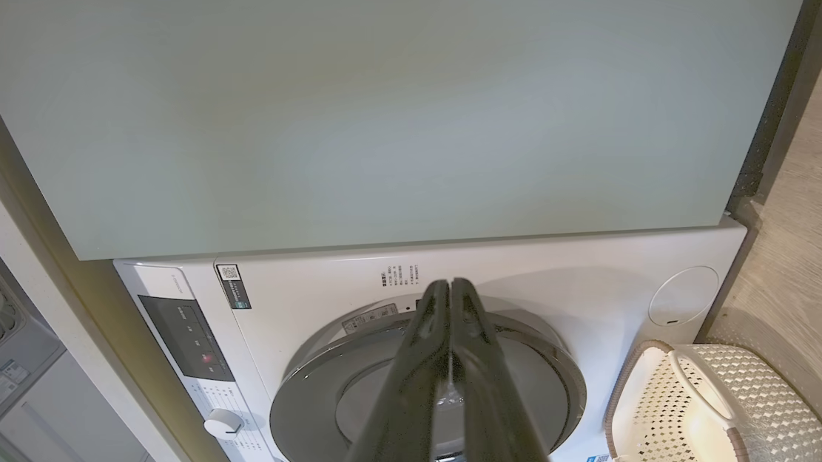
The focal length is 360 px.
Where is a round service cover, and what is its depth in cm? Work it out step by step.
Pixel: (683, 296)
Opposite edges: (649, 317), (718, 277)
Size in the image = √((718 - 649)² + (317 - 277)²) = 80 px
Real size ≈ 11.1 cm
Distance = focal length · real size / size in the image = 360 · 11.1 / 80 = 50.0 cm
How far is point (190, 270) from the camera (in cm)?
40.8
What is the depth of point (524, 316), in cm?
49.3
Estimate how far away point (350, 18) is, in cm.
30.5
